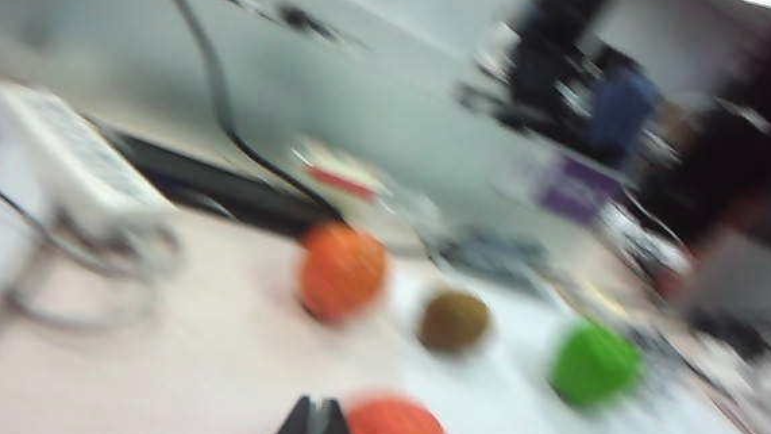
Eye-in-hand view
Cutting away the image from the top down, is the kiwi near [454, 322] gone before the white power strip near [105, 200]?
no
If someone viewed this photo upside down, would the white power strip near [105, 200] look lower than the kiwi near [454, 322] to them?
yes
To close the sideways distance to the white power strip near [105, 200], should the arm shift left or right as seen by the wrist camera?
left
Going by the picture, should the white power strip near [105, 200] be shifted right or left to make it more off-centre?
left
